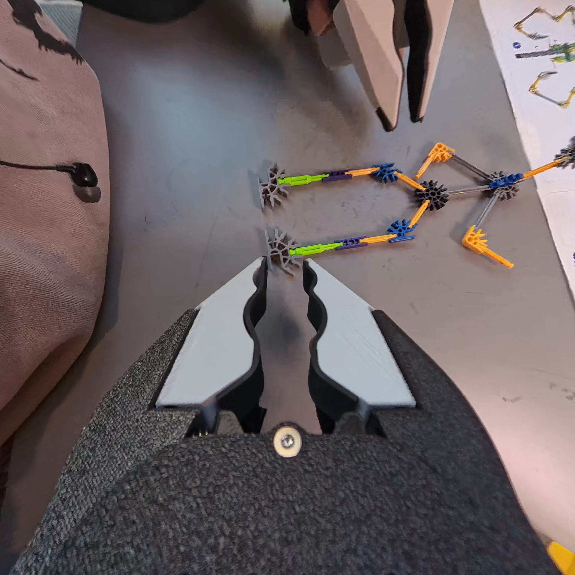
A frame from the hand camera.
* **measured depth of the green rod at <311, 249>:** 16.6 cm
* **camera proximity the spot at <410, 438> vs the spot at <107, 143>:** The spot at <410, 438>
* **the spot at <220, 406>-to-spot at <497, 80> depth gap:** 13.1 cm
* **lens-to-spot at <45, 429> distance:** 15.0 cm
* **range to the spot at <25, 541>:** 14.0 cm
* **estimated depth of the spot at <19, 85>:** 12.8 cm
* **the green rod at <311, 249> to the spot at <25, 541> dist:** 24.3 cm
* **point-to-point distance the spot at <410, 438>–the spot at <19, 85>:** 23.4 cm
